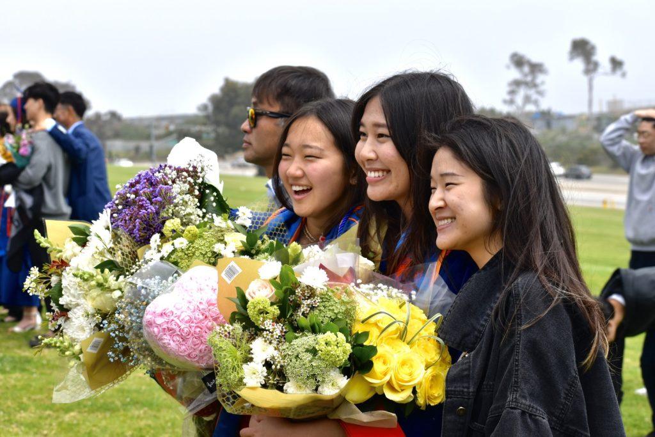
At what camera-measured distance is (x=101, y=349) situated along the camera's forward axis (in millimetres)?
4680

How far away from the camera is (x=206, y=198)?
5.38 m

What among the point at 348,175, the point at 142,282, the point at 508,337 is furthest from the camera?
the point at 348,175

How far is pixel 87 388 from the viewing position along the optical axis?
4.86 m

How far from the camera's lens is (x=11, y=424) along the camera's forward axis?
9.24m

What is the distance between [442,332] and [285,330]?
435mm

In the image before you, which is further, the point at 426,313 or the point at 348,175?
the point at 348,175

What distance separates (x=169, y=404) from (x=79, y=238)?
511cm

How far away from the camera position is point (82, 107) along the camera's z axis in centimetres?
1491

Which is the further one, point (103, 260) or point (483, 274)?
point (103, 260)

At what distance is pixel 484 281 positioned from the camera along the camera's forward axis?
3990mm

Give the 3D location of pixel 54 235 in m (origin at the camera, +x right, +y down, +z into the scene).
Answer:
(-1.01, 0.06, 5.43)

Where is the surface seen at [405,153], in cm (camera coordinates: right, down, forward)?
(25, -21, 482)

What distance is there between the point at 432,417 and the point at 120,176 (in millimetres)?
45884

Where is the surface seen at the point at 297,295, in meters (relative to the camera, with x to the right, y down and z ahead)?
(-0.08, 0.21, 3.95)

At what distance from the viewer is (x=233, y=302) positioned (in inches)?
163

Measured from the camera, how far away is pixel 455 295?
432 centimetres

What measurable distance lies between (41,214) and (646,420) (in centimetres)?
592

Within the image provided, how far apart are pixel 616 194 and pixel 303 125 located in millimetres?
63714

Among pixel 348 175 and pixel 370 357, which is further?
pixel 348 175

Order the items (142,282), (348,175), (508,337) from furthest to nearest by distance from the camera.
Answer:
(348,175)
(142,282)
(508,337)

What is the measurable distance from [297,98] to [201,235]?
3.10m

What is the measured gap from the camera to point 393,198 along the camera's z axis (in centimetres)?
493
